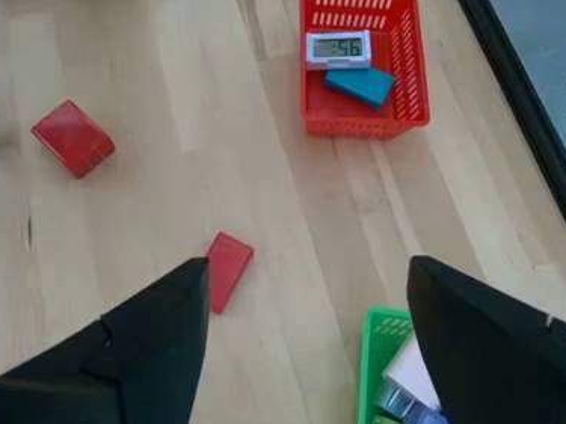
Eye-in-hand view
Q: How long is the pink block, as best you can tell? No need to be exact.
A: Around 6 cm, longest side.
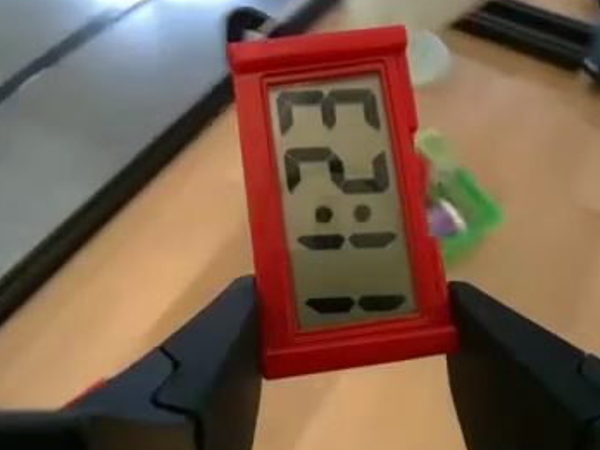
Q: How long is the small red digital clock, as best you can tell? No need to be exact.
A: Around 6 cm, longest side.
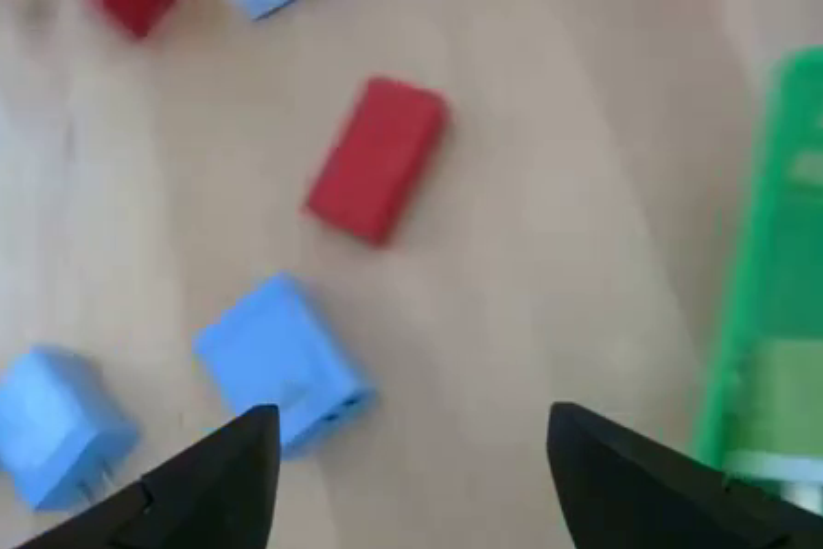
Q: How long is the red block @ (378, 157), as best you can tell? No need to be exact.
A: Around 6 cm, longest side.
